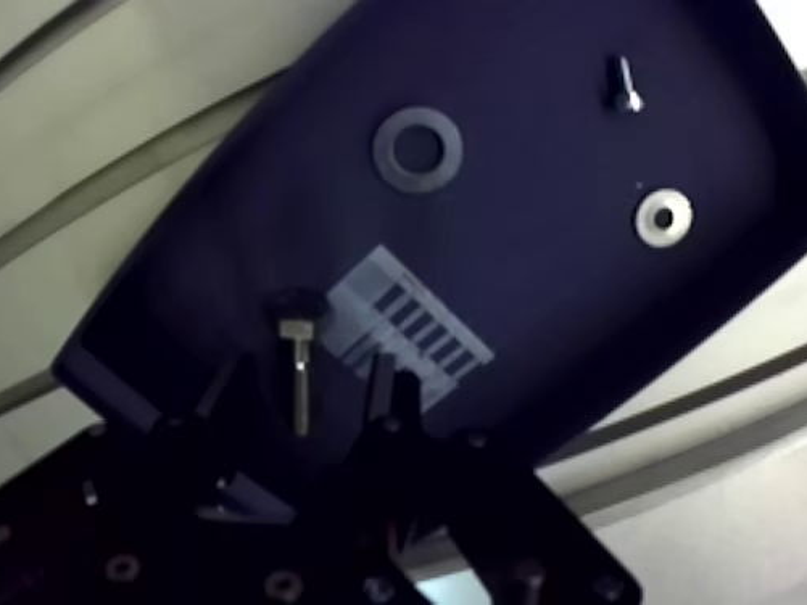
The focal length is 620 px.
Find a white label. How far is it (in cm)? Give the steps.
Location: (393, 321)
Endpoints: (361, 376), (438, 297)
Span in pixels = sqrt((438 - 361)^2 + (376 - 297)^2) = 110 px
Real span: about 3.5 cm
Depth = focal length * real span / span in pixels = 620 * 3.5 / 110 = 19.7 cm
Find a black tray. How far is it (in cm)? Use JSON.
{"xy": [574, 308], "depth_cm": 18.2}
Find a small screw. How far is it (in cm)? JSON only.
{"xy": [627, 97], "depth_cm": 14.7}
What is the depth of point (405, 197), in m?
0.166
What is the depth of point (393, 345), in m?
0.186
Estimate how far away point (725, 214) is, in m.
0.169
